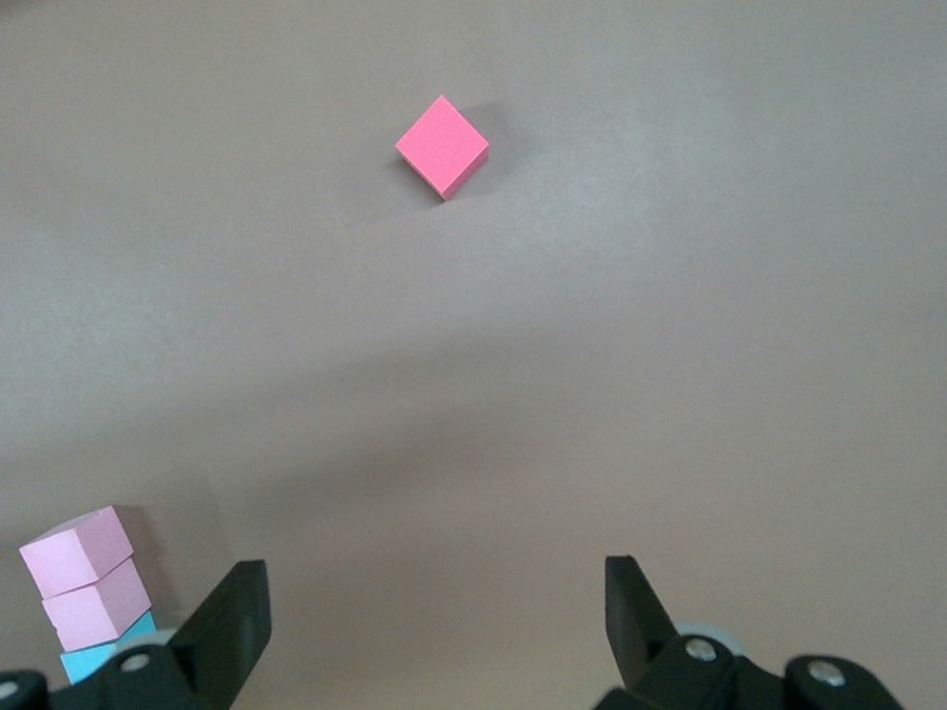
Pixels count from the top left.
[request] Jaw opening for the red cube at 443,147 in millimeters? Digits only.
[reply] 64
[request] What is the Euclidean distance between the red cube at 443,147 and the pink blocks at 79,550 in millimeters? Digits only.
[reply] 520
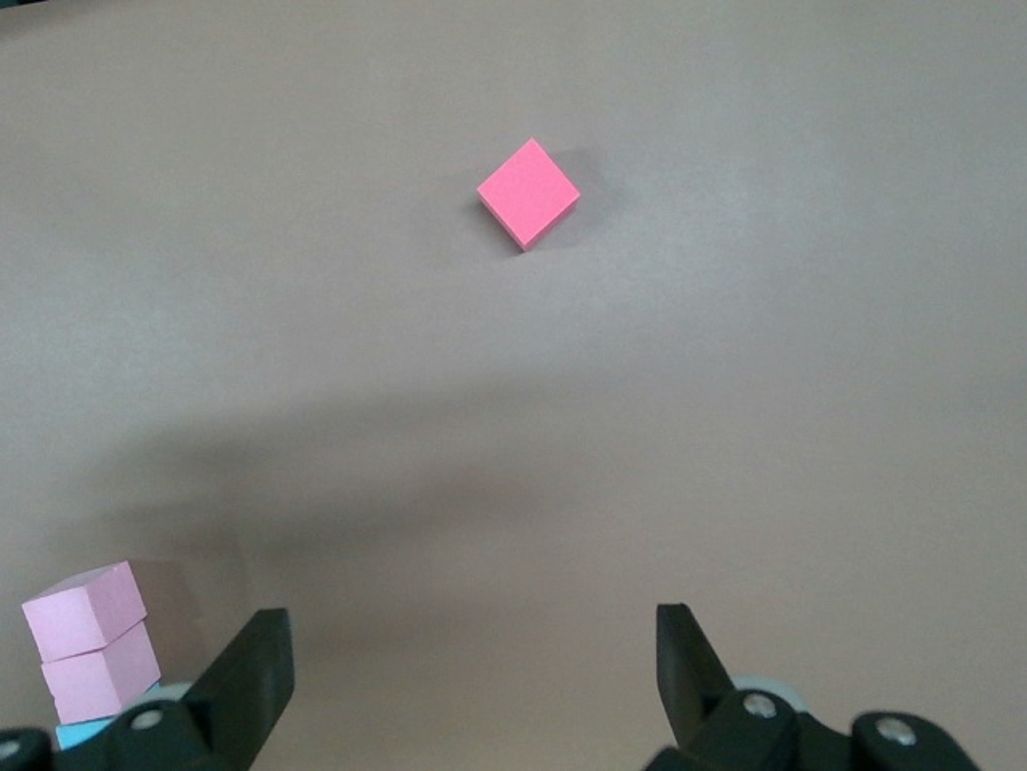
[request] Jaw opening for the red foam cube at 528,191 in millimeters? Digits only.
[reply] 62
